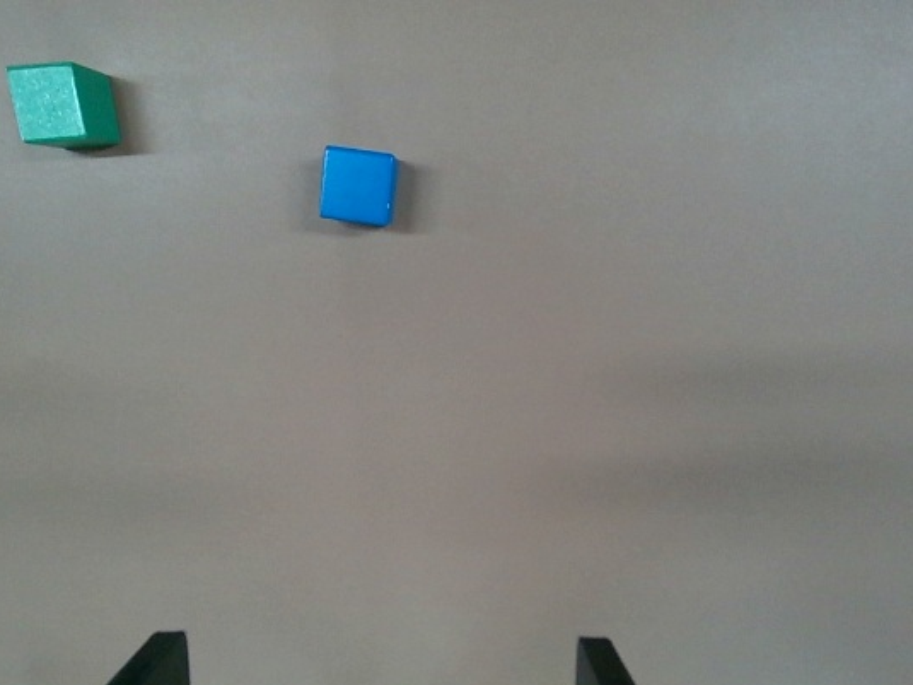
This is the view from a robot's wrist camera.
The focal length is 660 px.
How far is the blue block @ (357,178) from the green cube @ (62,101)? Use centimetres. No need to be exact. ~21 cm.
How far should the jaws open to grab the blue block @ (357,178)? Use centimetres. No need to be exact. ~5 cm.
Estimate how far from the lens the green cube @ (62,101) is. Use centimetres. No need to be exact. ~46 cm.
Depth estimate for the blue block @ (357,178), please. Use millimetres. ~473 mm.
